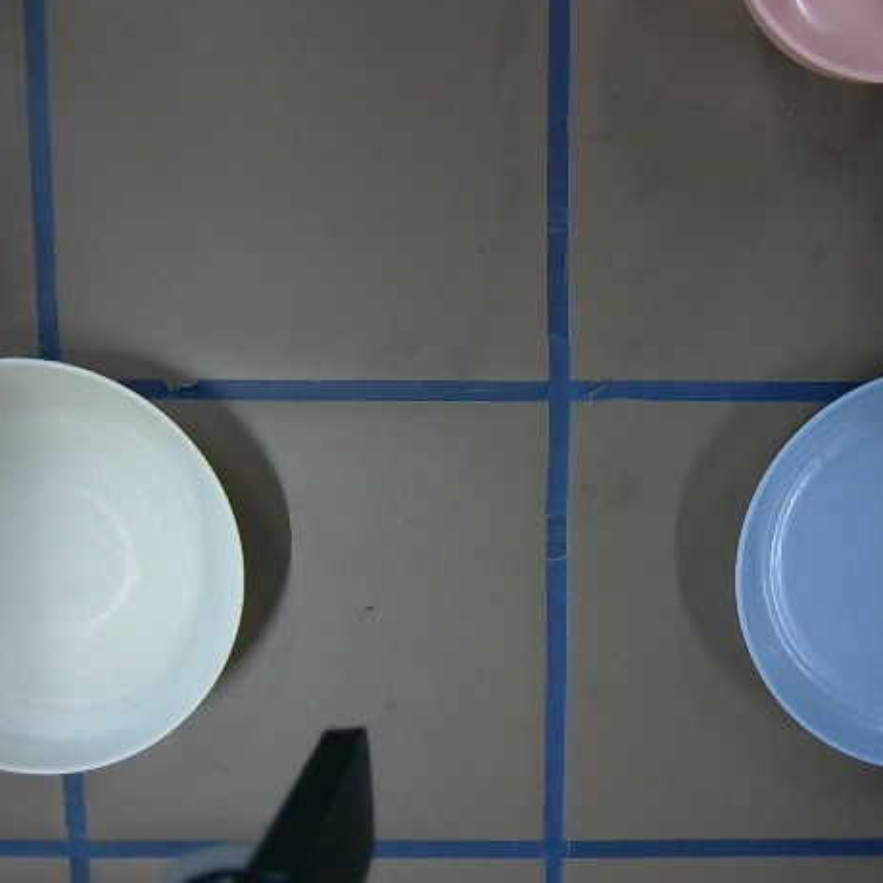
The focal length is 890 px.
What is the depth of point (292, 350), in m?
0.435
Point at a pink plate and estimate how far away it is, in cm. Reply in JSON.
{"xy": [855, 20], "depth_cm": 41.7}
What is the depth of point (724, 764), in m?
0.462
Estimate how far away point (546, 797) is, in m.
0.462
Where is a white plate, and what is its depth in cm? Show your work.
Location: (95, 532)
Edge pixels: (97, 377), (97, 764)
Size in the image = 764 - 377 = 387 px
True size ≈ 18.8 cm
Depth = focal length · true size / size in the image = 890 · 18.8 / 387 = 43.2 cm
